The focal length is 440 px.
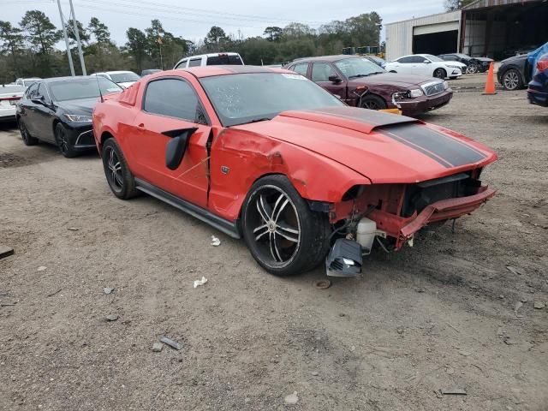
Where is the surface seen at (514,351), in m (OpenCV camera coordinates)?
(1.37, 0.83, 2.50)

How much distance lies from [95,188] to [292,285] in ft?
13.6

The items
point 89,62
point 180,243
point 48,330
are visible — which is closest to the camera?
point 48,330

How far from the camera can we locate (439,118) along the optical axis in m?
10.1

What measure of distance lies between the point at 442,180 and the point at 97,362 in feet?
8.26

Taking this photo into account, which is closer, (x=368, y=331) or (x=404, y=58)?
(x=368, y=331)

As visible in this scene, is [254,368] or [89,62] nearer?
[254,368]

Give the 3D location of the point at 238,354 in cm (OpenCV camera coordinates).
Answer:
(-21, 89, 261)

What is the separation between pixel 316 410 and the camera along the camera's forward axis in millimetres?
2170

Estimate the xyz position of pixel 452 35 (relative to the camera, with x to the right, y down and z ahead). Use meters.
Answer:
(17.57, -16.72, 43.16)

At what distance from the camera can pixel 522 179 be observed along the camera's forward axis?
527 cm

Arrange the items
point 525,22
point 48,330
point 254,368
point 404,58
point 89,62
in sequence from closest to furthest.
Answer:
point 254,368
point 48,330
point 404,58
point 525,22
point 89,62

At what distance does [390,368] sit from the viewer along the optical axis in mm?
2422

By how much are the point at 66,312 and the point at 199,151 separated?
65.0 inches

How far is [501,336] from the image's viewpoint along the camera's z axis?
2627mm

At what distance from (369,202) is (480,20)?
138 ft

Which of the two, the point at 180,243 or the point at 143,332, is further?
the point at 180,243

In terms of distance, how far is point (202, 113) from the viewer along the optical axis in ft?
12.9

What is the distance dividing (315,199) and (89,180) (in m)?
5.05

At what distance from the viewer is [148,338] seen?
2.81m

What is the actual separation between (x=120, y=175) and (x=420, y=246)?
370 centimetres

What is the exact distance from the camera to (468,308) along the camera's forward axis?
291cm

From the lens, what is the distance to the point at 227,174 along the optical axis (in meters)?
3.64
